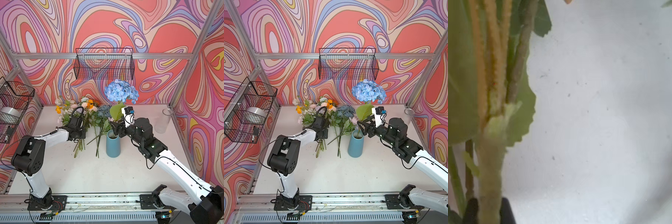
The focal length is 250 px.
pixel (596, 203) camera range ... 15 cm
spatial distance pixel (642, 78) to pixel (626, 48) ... 2 cm
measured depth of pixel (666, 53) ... 16 cm
